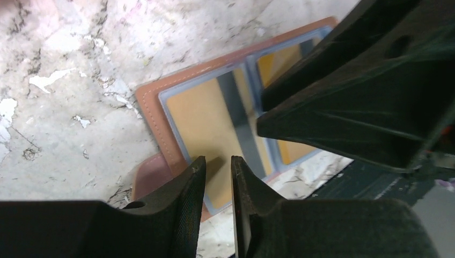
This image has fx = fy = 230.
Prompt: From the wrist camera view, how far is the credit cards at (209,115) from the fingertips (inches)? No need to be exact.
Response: 1

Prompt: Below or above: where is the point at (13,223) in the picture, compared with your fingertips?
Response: below

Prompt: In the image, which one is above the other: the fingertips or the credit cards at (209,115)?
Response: the credit cards at (209,115)

